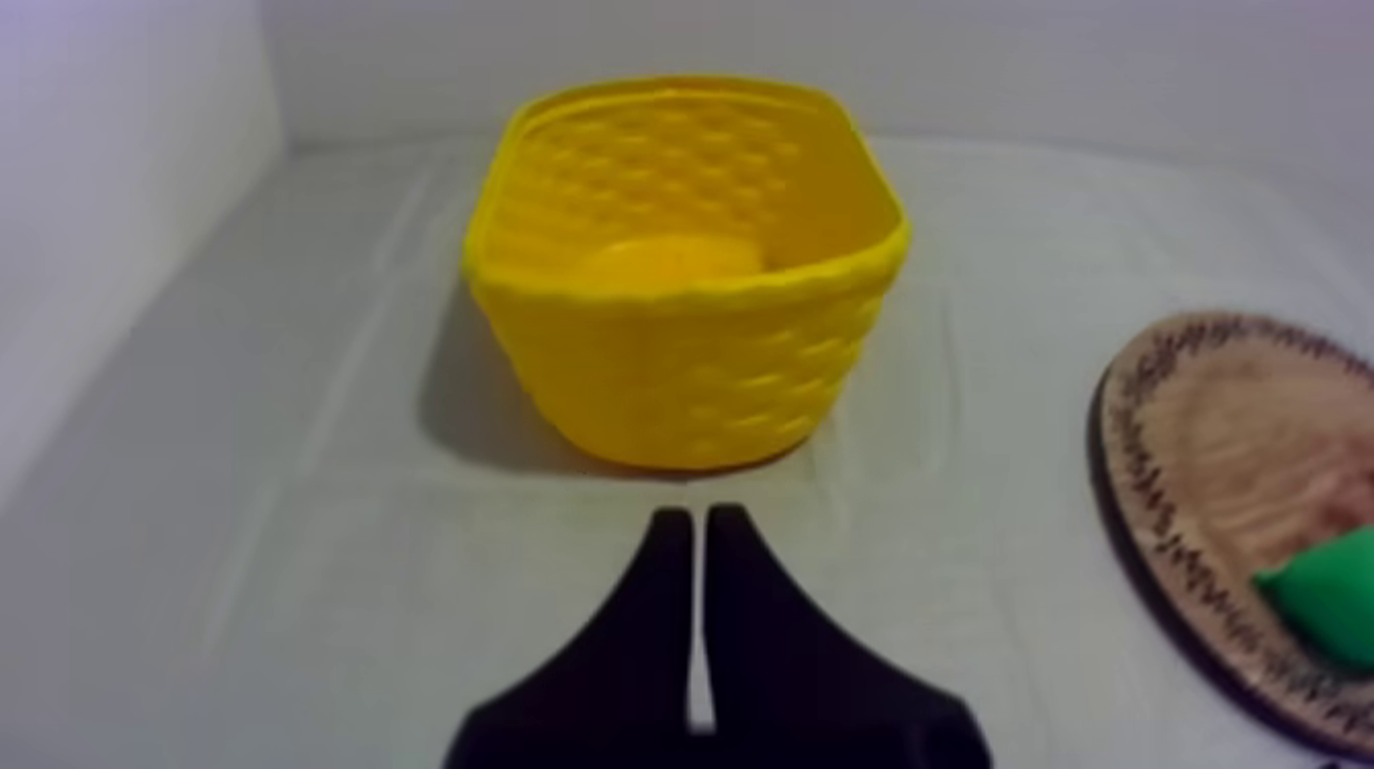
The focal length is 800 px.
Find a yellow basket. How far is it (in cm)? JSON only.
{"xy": [683, 166], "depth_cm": 48.5}
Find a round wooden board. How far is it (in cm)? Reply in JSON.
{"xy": [1233, 403], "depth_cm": 40.4}
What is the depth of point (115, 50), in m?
0.41
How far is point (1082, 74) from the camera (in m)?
0.61
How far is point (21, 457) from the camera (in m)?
0.37
